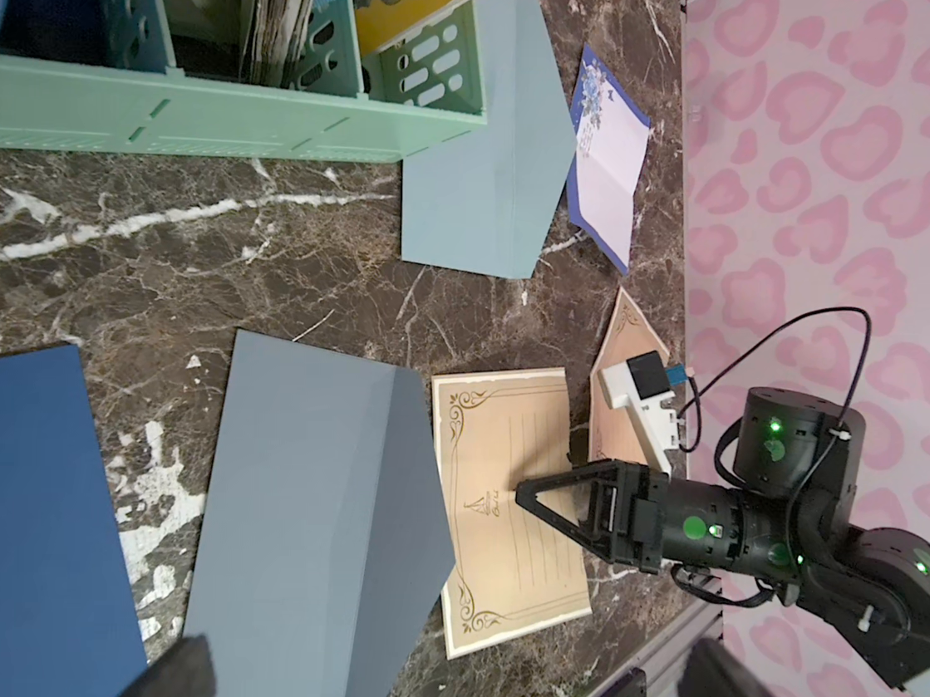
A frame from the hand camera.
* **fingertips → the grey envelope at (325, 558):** 26.9 centimeters
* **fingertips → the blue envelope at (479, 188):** 36.3 centimeters
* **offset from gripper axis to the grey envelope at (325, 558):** 7.5 centimeters to the left, 17.4 centimeters down
